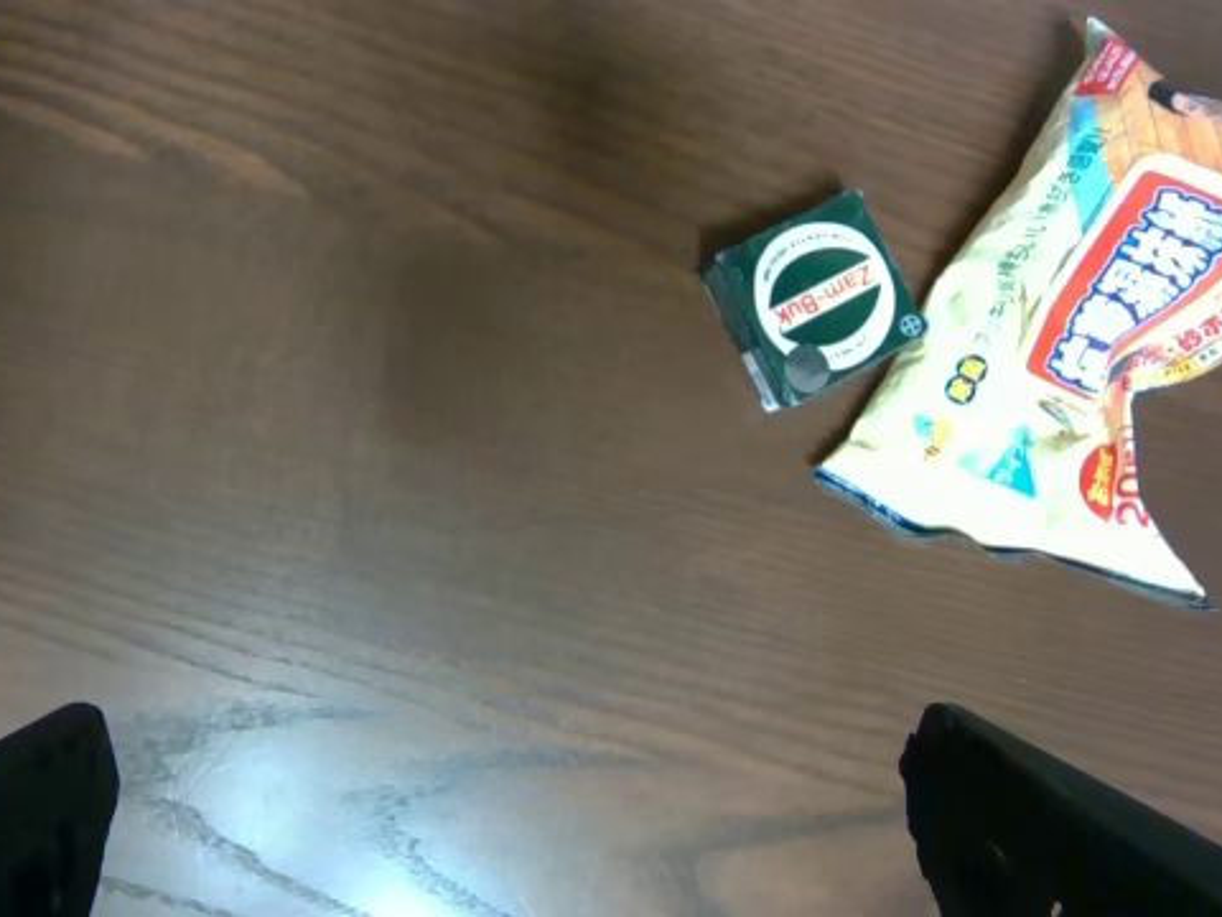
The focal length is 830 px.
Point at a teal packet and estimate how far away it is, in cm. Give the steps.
Pixel: (805, 284)
Edge pixels: (734, 341), (891, 262)
Span in pixels = √((891 − 734)² + (341 − 262)²) = 176 px
Actual span ≈ 6.5 cm
Distance from the camera = focal length × actual span / span in pixels = 830 × 6.5 / 176 = 30.7 cm
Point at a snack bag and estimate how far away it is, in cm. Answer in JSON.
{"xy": [1126, 268], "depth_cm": 28.9}
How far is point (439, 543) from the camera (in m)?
0.307
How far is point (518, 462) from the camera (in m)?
0.312
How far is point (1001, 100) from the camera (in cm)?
34.8
